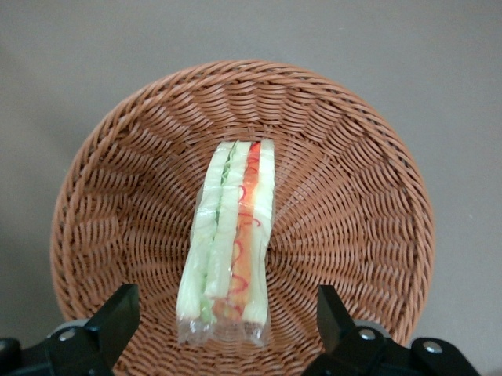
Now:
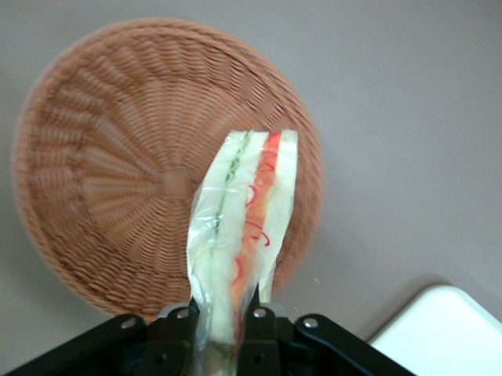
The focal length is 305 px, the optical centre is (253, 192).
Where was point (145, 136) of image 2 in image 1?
hidden
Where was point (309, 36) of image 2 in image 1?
[414, 101]
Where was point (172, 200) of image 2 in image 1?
hidden
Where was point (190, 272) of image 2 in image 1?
moved
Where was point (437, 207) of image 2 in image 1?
out of view
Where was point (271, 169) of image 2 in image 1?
moved
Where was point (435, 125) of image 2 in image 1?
out of view
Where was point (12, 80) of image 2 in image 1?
[57, 101]
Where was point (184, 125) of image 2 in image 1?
hidden
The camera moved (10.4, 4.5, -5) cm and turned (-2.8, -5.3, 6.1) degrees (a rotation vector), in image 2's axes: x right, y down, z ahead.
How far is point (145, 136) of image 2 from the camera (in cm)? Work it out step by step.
In image 1: hidden, so can't triangulate
Estimated depth ≈ 32.2 cm
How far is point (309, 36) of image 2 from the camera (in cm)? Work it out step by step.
In image 1: (414, 101)
Lens distortion: small
Without the rotation = (414, 101) rotated by (2.8, 5.3, -6.1) degrees = (443, 59)
Disparity in x = 443 - 309 = 134 px
Pixels from centre = 443 - 253 = 190 px
Depth = (focal length * move right - pixels from centre * move ahead) / disparity = (305 * 10.4 - 190 * (-5)) / 134 = (3172 - (-950)) / 134 = 4122 / 134 = 30.8 cm
